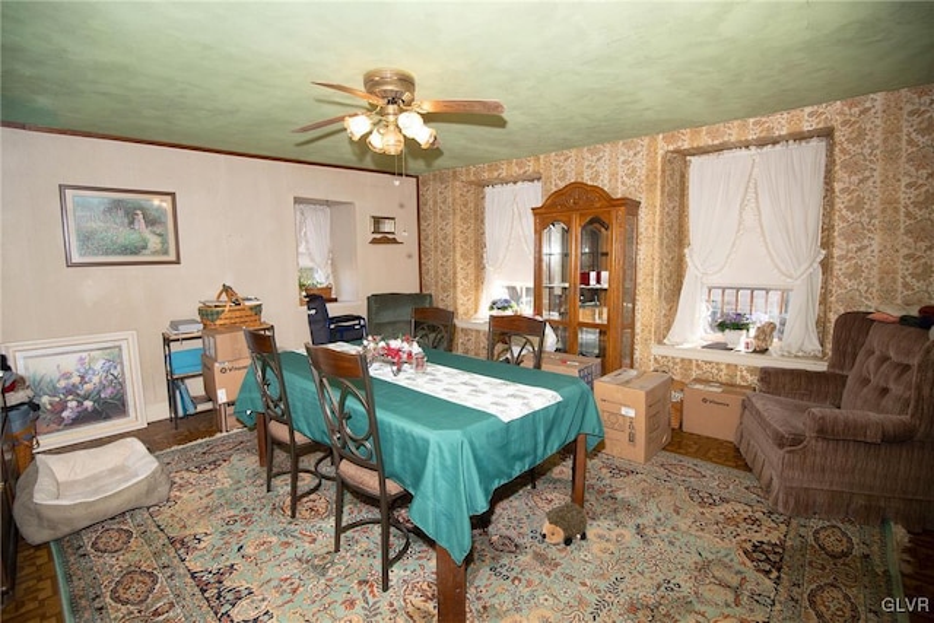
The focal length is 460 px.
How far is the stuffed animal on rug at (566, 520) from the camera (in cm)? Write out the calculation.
Edges: (541, 528), (586, 528)
Physical size ≈ 22.4 cm
Size in the image = 586 - 541 = 45 px
Distance = focal length * physical size / size in the image = 460 * 22.4 / 45 = 229.0 cm
